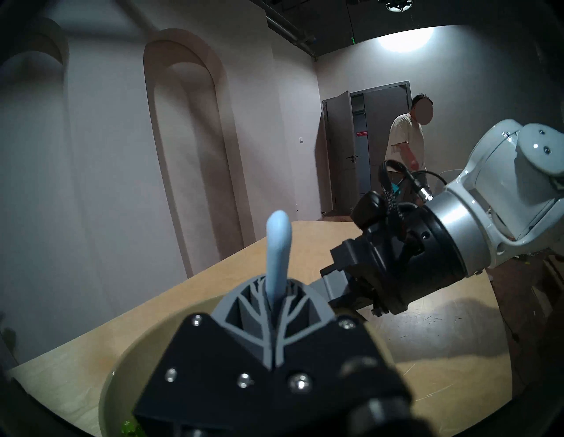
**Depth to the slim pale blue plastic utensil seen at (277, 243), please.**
about 8.7 centimetres

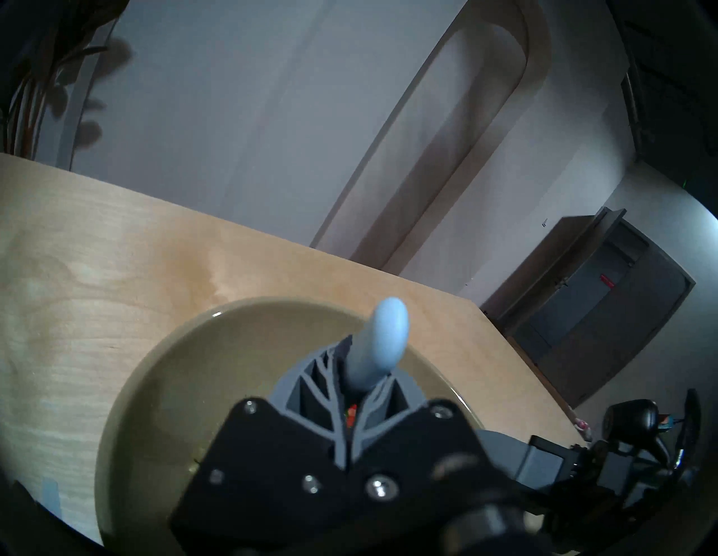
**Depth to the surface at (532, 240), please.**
about 297.9 centimetres

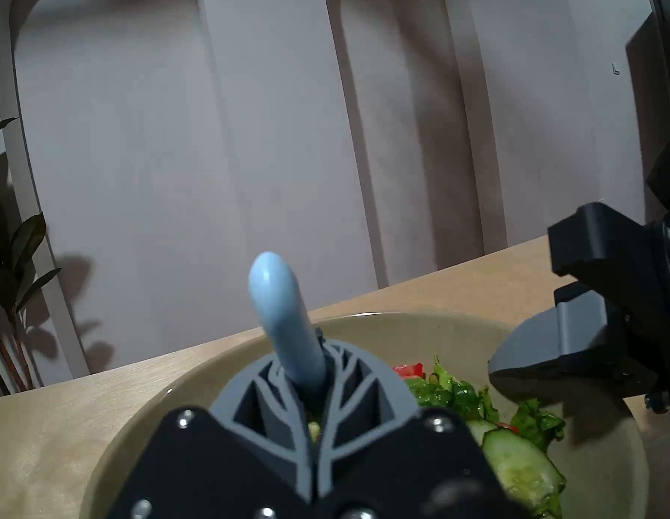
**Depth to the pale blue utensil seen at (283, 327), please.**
about 8.6 centimetres

